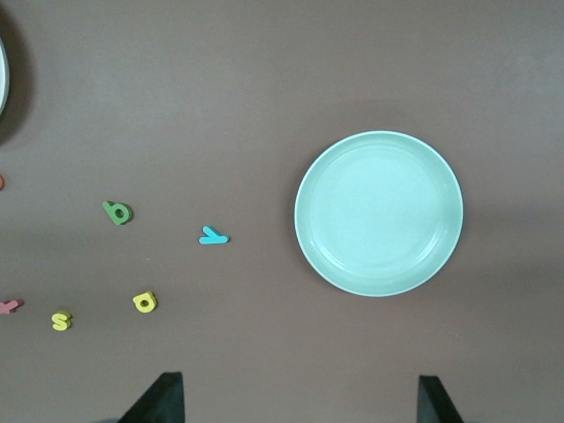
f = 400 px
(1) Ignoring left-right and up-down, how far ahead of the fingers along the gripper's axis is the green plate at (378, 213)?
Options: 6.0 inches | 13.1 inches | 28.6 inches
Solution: 13.1 inches
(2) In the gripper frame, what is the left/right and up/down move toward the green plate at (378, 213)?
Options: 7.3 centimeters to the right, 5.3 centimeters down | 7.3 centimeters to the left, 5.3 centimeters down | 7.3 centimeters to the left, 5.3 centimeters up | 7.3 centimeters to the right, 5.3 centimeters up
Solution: 7.3 centimeters to the right, 5.3 centimeters up
